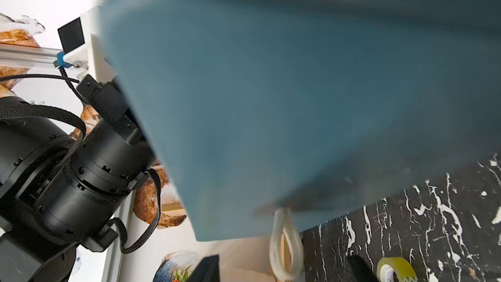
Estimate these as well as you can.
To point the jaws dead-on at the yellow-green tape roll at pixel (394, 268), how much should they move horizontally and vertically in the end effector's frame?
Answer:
It's 12.0cm to the right and 18.0cm down in the gripper's frame.
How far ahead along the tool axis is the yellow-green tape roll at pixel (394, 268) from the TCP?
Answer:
Approx. 13.1cm.
